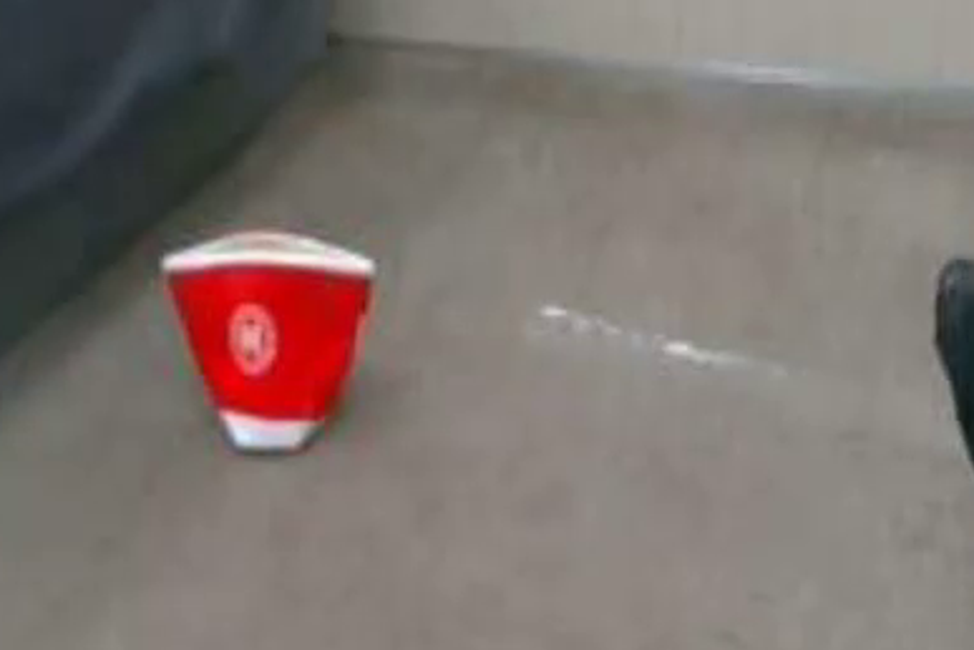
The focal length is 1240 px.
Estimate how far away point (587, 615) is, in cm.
71.1
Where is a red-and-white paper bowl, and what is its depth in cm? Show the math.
Position in the image: (270, 303)
Edges: (197, 363), (369, 306)
Size in the image = sqrt((369 - 197)**2 + (363 - 306)**2) = 181 px
Actual size ~ 12.7 cm
Distance = focal length * actual size / size in the image = 1240 * 12.7 / 181 = 87.0 cm
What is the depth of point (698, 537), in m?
0.750
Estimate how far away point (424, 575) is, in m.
0.755
